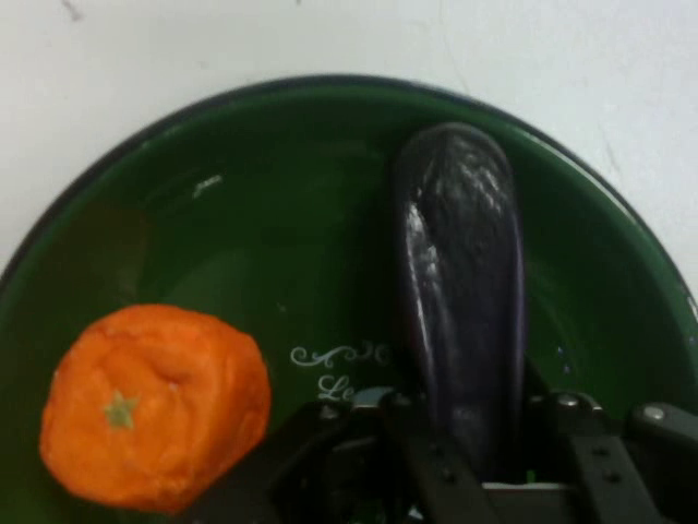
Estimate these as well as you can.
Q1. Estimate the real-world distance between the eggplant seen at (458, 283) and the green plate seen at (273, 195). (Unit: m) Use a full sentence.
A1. The distance of the eggplant seen at (458, 283) from the green plate seen at (273, 195) is about 0.094 m.

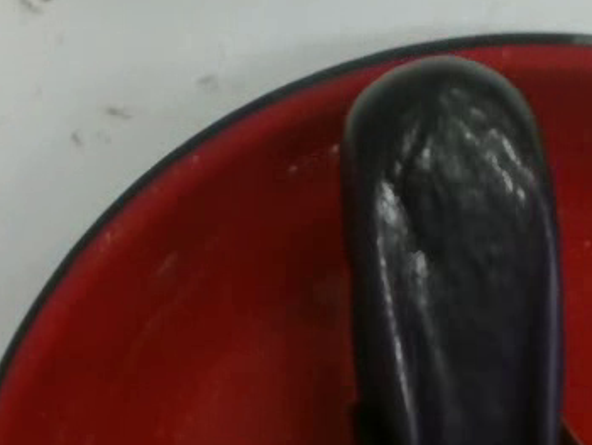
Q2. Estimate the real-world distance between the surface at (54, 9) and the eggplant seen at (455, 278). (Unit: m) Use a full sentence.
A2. The distance of the surface at (54, 9) from the eggplant seen at (455, 278) is about 0.174 m.

